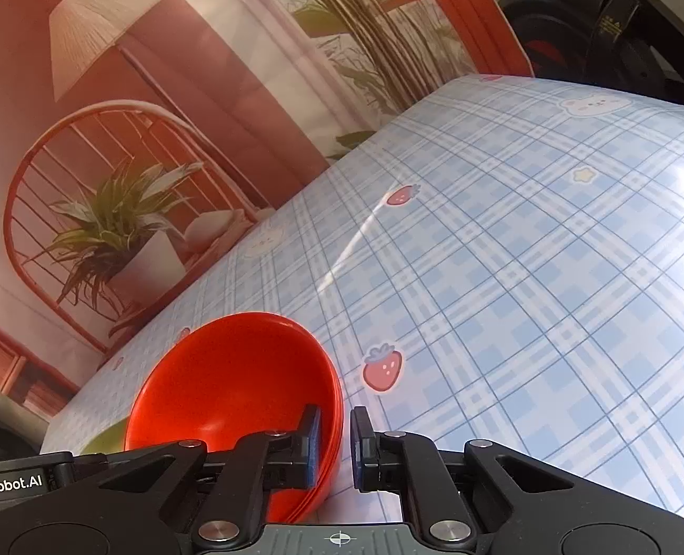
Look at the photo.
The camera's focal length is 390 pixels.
Estimate the camera's range to point (37, 479).
a: 373 millimeters
b: 193 millimeters
c: 100 millimeters
Answer: c
I'd like the distance from the camera to point (242, 161).
a: 564 millimeters
b: 315 millimeters
c: 1009 millimeters
Answer: a
What depth does the camera see point (22, 438) at?
a: 2206 millimeters
b: 1040 millimeters
Answer: b
Compute the depth of point (382, 96) in camera coordinates.
a: 292 millimeters
b: 554 millimeters
Answer: b
